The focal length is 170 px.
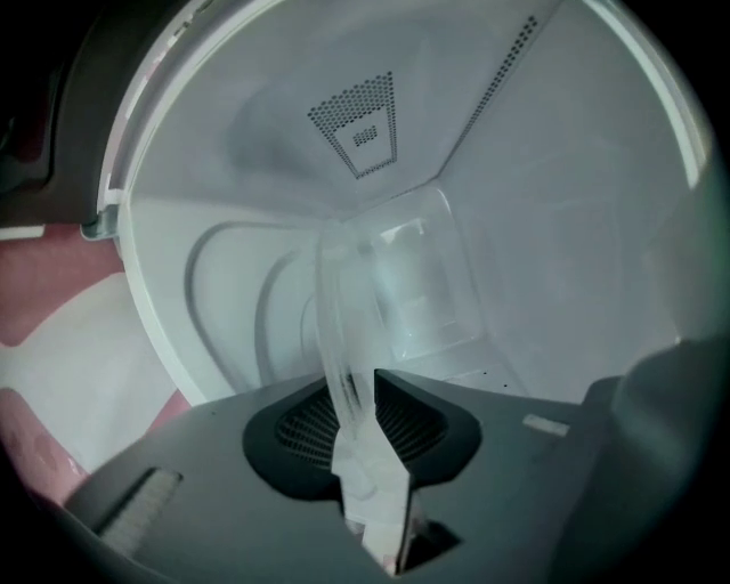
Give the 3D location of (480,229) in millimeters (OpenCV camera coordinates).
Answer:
(151, -79, 188)

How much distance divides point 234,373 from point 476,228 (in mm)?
276

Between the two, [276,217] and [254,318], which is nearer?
[254,318]

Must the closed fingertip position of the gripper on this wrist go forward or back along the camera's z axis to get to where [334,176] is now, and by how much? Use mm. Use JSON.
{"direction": "forward", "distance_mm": 48}

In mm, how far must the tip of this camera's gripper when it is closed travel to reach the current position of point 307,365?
51

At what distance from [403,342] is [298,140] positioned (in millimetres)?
320

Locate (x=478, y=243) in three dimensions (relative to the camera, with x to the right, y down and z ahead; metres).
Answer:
(0.159, -0.066, 0.205)

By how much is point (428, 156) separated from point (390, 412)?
249 mm

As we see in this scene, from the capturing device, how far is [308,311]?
14.6 cm

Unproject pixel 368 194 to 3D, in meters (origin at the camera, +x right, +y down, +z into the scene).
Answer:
(0.010, -0.142, 0.233)

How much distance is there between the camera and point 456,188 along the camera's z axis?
7.77 inches

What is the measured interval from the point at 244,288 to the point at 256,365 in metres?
0.043

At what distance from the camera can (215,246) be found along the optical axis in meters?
0.071

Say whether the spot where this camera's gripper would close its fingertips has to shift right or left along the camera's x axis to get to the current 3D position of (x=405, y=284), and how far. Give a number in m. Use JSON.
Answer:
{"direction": "right", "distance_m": 0.068}

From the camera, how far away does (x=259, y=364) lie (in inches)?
3.18

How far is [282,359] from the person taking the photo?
99 mm

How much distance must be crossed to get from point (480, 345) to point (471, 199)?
0.223 metres

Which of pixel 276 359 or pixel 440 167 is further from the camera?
pixel 440 167

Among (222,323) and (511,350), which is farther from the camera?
(511,350)

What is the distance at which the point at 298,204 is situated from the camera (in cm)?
14.7

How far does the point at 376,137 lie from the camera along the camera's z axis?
12.3cm

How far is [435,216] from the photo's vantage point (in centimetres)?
25.5

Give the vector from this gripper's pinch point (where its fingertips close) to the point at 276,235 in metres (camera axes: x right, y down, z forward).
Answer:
(-0.076, -0.098, 0.015)

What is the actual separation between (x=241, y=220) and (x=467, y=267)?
0.294 metres

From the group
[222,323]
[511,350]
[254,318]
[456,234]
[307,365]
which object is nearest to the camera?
[222,323]

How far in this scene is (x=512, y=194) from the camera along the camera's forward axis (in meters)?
0.106

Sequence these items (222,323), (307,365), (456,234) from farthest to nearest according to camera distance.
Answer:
(456,234)
(307,365)
(222,323)
